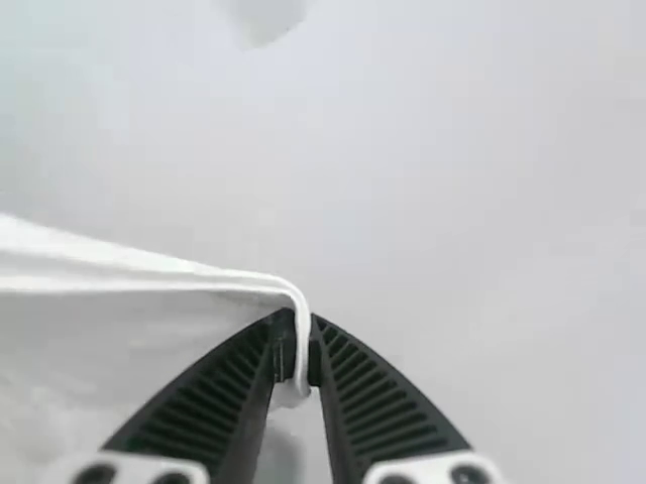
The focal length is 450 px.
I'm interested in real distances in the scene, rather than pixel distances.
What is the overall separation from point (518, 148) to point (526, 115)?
30 mm

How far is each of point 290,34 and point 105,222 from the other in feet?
0.909

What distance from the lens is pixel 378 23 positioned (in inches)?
16.71

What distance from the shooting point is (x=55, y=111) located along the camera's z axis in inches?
17.62

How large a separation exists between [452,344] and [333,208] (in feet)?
0.555

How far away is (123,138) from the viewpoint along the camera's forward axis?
0.461m

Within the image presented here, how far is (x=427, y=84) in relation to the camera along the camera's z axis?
42.0 centimetres

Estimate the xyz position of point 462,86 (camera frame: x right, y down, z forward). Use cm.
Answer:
(11.8, -14.3, 41.6)

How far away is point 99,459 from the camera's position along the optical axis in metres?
0.071

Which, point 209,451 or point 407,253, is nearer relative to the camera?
point 209,451

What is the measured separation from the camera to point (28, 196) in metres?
0.486

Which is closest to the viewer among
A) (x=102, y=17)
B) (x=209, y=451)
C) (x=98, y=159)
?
(x=209, y=451)

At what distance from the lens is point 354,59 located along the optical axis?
42.7cm

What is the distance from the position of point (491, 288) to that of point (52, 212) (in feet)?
1.504

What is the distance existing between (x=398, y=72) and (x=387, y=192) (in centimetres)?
11.2

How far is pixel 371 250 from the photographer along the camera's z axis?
431 millimetres

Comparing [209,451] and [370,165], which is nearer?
[209,451]

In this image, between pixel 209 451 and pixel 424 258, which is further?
pixel 424 258

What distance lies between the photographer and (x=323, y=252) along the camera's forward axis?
439 mm

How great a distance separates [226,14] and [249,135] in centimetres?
10.8

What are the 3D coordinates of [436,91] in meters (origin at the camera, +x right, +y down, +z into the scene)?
(0.095, -0.139, 0.419)

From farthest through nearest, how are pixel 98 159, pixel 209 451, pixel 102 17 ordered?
pixel 98 159, pixel 102 17, pixel 209 451

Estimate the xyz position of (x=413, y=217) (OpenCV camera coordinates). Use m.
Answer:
(0.075, -0.024, 0.424)
